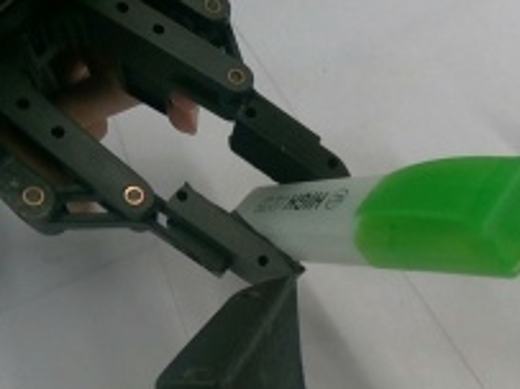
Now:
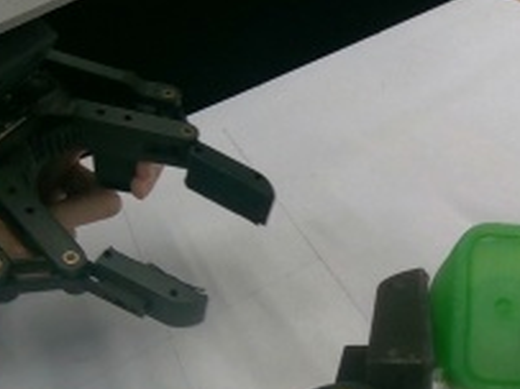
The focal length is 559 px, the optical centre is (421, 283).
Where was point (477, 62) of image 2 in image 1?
out of view
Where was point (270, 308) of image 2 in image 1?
hidden
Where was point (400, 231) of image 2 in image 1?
[423, 144]
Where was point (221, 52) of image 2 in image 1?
out of view
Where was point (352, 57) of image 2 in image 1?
out of view
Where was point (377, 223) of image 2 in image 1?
[397, 133]
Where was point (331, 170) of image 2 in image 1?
[346, 67]
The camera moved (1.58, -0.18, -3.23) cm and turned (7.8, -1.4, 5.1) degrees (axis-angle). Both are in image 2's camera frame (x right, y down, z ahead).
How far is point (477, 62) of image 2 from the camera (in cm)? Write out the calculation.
Match in image 1: out of view, so can't triangulate
Depth by eye: about 45.3 cm
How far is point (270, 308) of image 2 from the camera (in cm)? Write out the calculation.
Match in image 1: hidden, so can't triangulate
Depth by eye: about 30.5 cm
